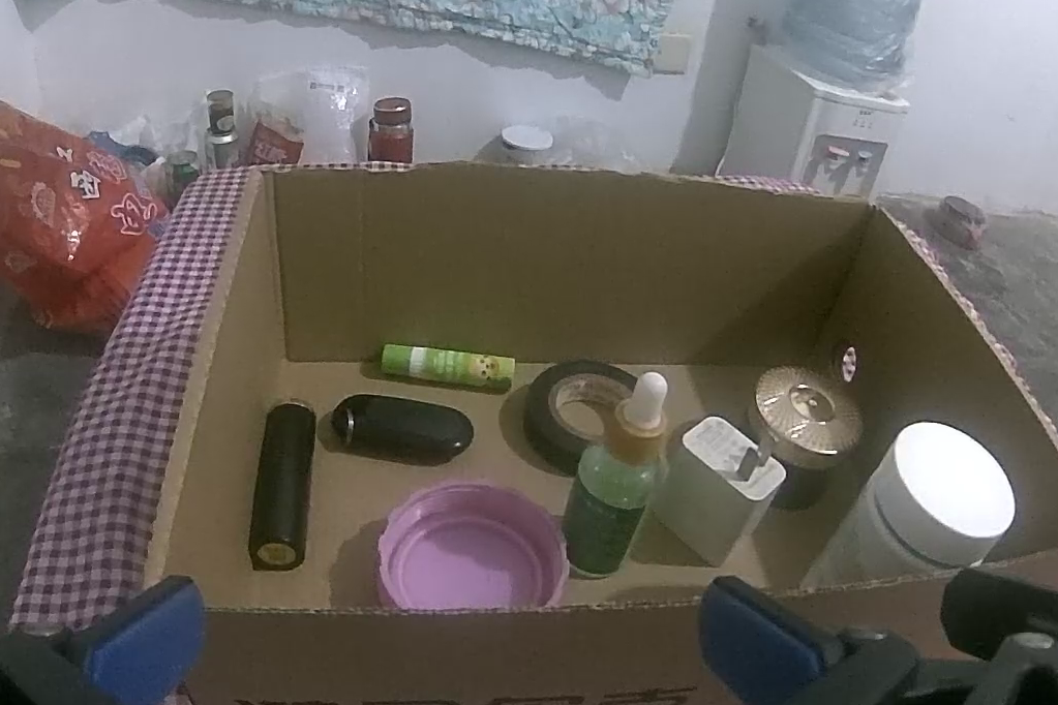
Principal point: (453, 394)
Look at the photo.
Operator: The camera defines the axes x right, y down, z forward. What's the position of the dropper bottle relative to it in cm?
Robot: (6.7, 3.0, 30.6)
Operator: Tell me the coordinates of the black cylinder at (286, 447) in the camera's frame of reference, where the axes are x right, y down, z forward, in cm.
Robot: (-8.1, 2.5, 37.2)
